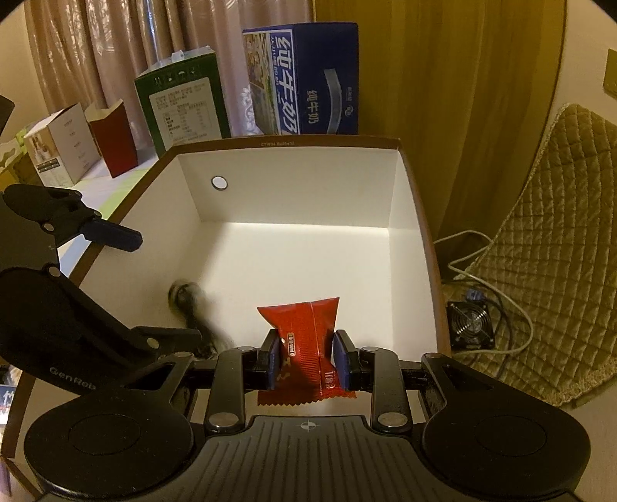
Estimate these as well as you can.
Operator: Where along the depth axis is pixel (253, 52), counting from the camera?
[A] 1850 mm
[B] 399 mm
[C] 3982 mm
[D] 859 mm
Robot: B
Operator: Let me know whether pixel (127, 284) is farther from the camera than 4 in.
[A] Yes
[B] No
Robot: A
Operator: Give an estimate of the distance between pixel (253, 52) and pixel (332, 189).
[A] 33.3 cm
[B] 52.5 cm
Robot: A
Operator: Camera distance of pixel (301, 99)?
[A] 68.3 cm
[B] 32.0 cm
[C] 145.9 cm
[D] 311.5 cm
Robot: B
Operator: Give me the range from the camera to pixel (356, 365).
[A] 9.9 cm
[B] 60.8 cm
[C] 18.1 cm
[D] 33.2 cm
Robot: A
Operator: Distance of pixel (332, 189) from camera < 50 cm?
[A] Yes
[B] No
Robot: A
